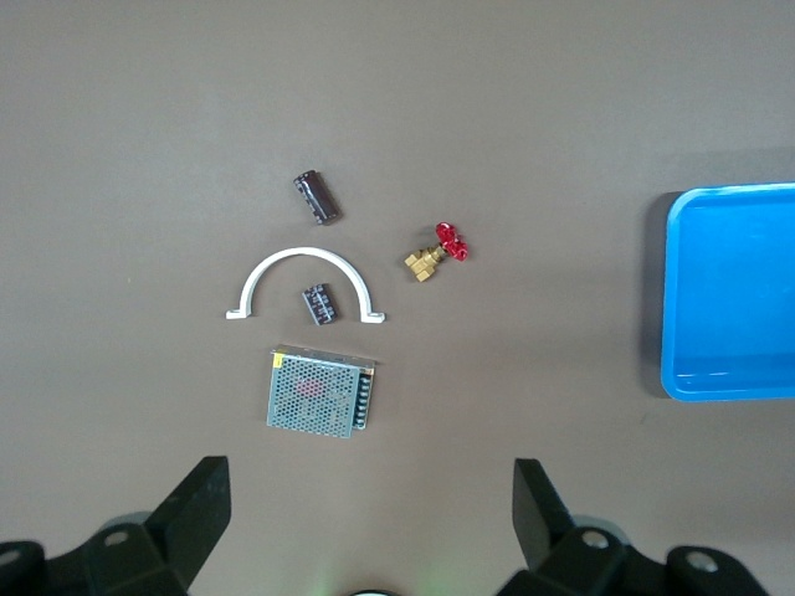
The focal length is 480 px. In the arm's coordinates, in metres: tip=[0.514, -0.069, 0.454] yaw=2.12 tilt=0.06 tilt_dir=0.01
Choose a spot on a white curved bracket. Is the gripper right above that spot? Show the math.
White curved bracket: at (365, 307)
Spot straight below the gripper: (405, 300)
Gap right in the picture ~ -0.048 m
Gap up in the picture ~ -0.004 m
Picture right, in the arm's axes = (cos(yaw), sin(yaw)) = (cos(2.12), sin(2.12)) = (-0.522, 0.853)
Picture up, in the arm's axes = (-sin(yaw), cos(yaw)) = (-0.853, -0.522)
Move = gap right * picture right + gap up * picture up = -0.048 * (-0.522, 0.853) + (-0.004) * (-0.853, -0.522) = (0.028, -0.039) m
Target = tip + move = (0.514, -0.069) + (0.028, -0.039) = (0.542, -0.108) m
Distance to move = sqrt(0.028**2 + (-0.039)**2) = 0.048 m
Lined up (within 0.02 m)? 0.048 >= 0.02, so no
